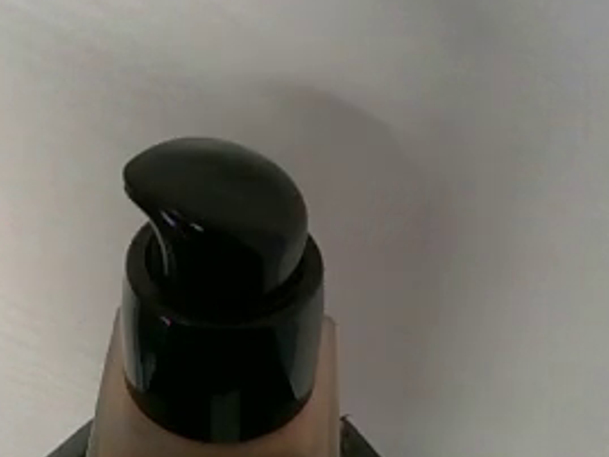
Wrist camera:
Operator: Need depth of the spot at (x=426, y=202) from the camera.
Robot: 14 centimetres
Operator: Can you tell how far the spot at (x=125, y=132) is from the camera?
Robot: 14 centimetres
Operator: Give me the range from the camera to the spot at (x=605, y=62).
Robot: 12 centimetres
